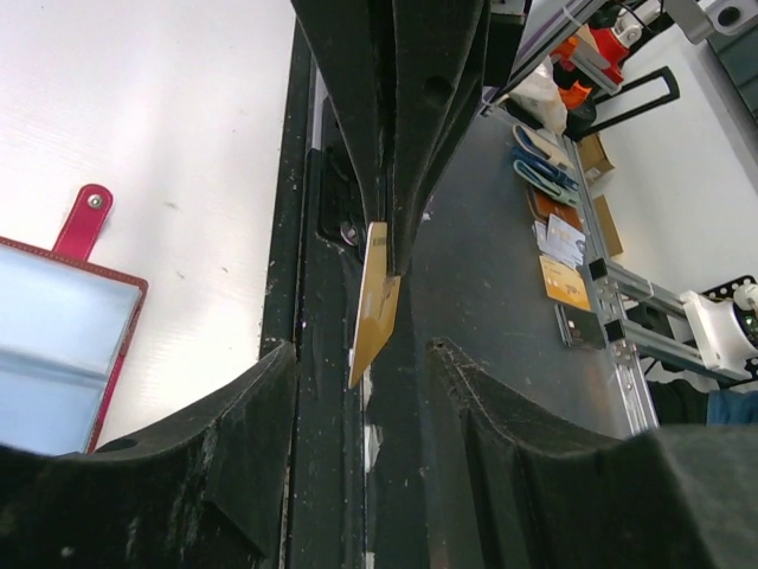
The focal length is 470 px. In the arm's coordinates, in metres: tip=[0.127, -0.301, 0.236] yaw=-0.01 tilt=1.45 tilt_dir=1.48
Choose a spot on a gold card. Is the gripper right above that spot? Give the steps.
Gold card: pixel (380, 289)
Spot straight below the gripper: (358, 351)
Error right in the image ≈ 0.009 m
Error up in the image ≈ 0.026 m
Image right, in the arm's axes = (cos(yaw), sin(yaw)) = (cos(-0.01), sin(-0.01)) = (1.000, -0.010)
Image up, in the arm's axes = (-sin(yaw), cos(yaw)) = (0.010, 1.000)
Move = error right × image right + error up × image up = 0.009 × (1.000, -0.010) + 0.026 × (0.010, 1.000) = (0.009, 0.026) m
Target = tip + move = (0.127, -0.301) + (0.009, 0.026) = (0.136, -0.275) m
Distance to move = √(0.009² + 0.026²) = 0.028 m
Lined up (within 0.02 m)? 0.028 ≥ 0.02, so no
